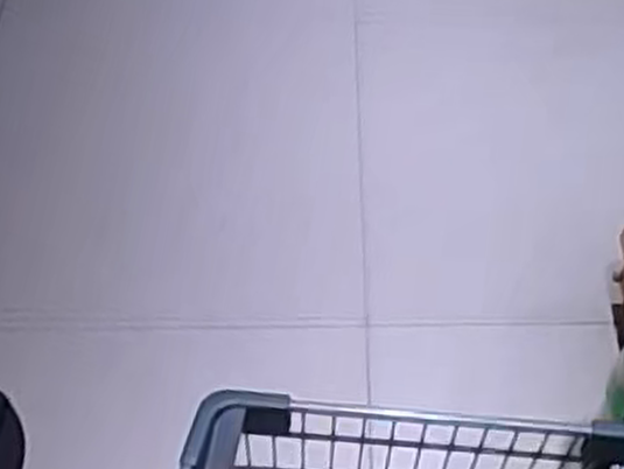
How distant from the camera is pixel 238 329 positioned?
1792 mm

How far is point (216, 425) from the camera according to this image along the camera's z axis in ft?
2.31

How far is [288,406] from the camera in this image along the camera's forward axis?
0.70m

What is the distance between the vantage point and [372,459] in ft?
2.65

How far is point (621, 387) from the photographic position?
869mm

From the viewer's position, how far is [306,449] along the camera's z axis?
31.44 inches

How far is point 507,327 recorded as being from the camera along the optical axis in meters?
1.71
